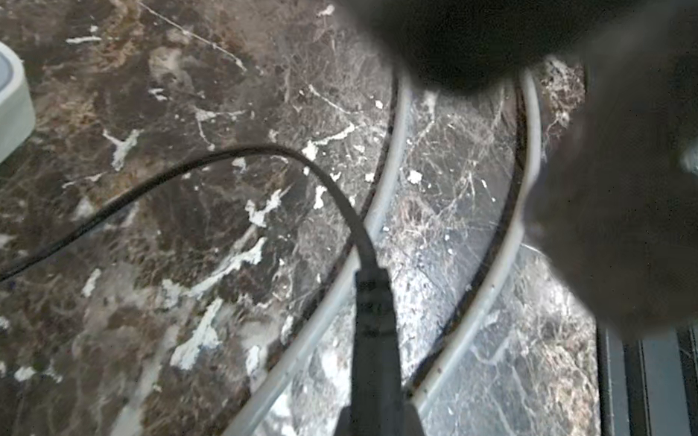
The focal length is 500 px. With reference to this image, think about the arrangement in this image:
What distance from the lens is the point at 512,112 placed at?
231mm

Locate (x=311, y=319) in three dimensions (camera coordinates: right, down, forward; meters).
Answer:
(-0.011, 0.027, 0.155)

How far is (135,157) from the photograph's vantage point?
0.533 feet

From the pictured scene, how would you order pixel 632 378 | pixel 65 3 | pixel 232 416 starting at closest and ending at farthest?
pixel 232 416 < pixel 65 3 < pixel 632 378

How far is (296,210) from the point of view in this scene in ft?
0.57

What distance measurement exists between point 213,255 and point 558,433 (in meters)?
0.13

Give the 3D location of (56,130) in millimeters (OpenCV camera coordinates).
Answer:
(-90, -26, 157)

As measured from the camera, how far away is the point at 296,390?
0.15 m

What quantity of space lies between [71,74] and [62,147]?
26 millimetres

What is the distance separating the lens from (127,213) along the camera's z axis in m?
0.16

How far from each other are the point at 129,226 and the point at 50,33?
0.07 metres

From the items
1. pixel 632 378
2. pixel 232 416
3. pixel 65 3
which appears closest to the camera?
pixel 232 416

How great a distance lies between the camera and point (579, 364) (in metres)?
0.19

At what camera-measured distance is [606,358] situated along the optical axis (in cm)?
19.6

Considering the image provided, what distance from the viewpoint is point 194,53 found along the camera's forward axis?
0.18 meters

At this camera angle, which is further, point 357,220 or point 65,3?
point 65,3

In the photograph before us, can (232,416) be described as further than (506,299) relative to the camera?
No

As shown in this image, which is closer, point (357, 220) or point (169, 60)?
point (357, 220)

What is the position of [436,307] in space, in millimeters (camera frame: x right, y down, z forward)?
(31, 28, 179)

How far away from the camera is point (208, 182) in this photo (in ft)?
0.55

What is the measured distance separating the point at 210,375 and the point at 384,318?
0.09 metres

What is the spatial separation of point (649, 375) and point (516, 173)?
0.292ft

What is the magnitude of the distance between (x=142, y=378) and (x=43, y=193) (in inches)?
2.26
